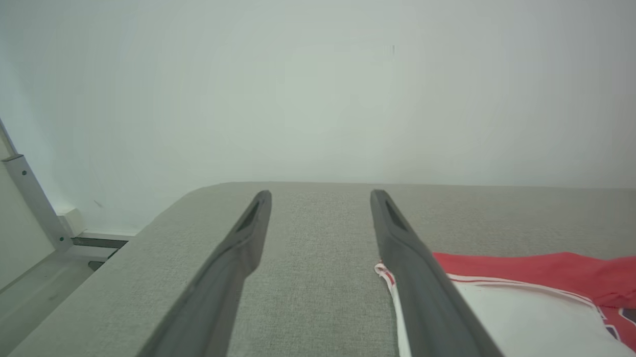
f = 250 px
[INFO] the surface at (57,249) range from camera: 0.736 m.
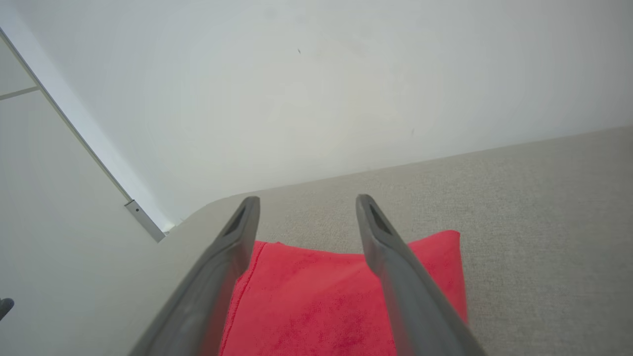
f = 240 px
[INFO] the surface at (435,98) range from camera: 0.485 m.
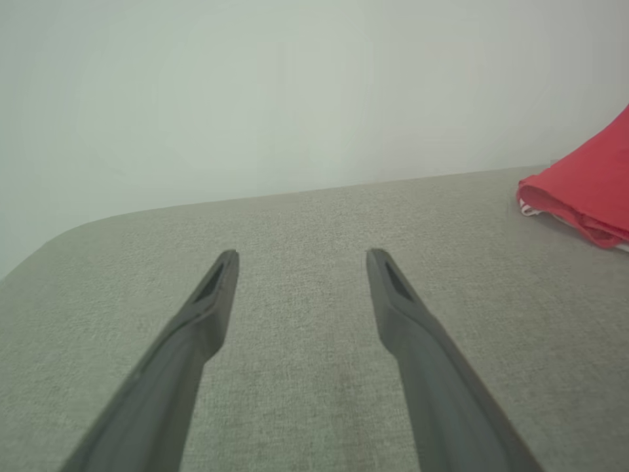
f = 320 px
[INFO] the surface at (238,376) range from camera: 0.182 m.
